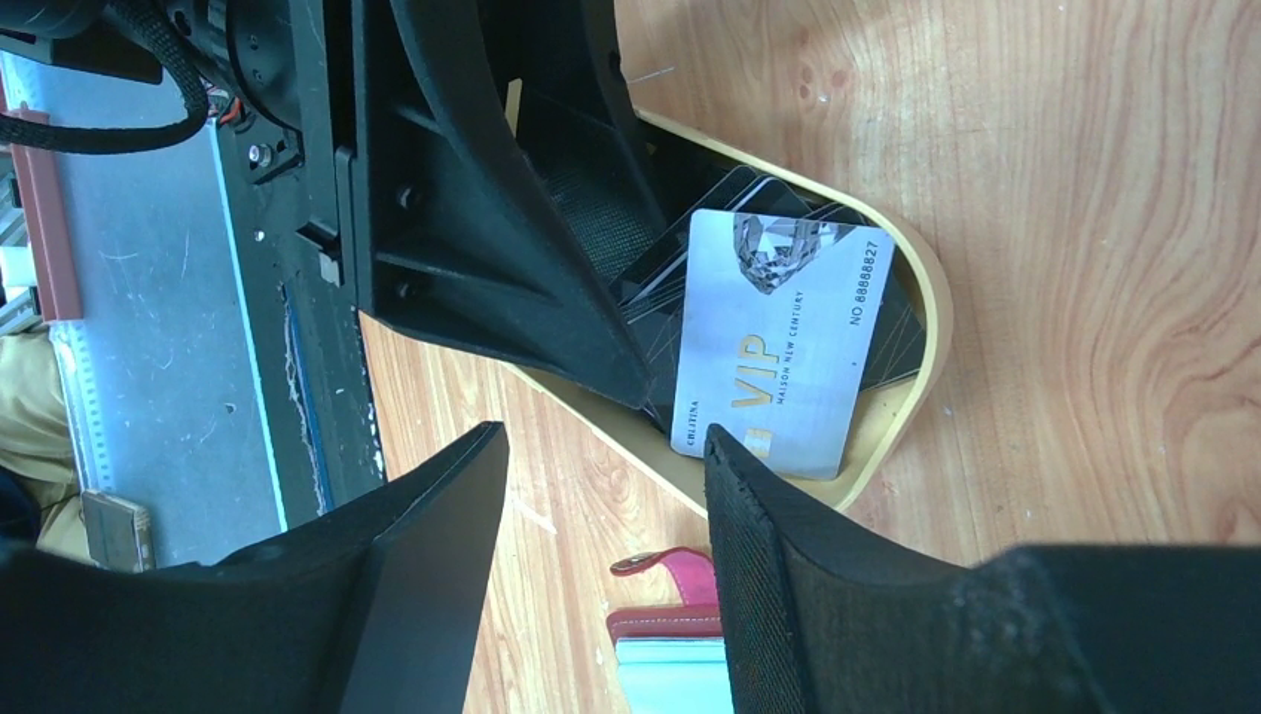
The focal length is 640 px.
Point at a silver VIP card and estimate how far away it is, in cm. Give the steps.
Location: (785, 274)
Opposite edges: (683, 333), (866, 356)
Size in pixels = sqrt((866 - 683)**2 + (356 - 333)**2) = 184 px
Physical size ~ 5.4 cm
Depth = focal length * physical size / size in pixels = 640 * 5.4 / 184 = 18.8 cm
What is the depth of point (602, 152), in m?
0.18
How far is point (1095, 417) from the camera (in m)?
0.17
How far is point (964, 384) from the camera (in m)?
0.19
